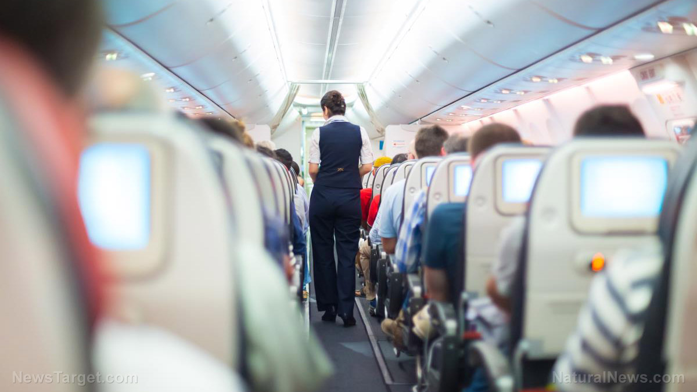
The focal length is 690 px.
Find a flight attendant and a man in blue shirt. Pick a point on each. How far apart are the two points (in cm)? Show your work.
Flight attendant: pixel (335, 205), depth ≈ 484.4 cm
Man in blue shirt: pixel (396, 191), depth ≈ 432.4 cm
Gap in the image plane ≈ 40.2 cm
Depth gap = 484.4 - 432.4 = 52.0 cm
Distance = √(gap in the image plane² + depth gap²) = √(40.2² + 52.0²) = 65.7 cm
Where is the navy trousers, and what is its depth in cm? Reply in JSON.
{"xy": [323, 234], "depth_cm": 493.6}
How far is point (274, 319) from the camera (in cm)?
211.1
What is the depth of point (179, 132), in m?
1.979
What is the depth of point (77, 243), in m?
1.685
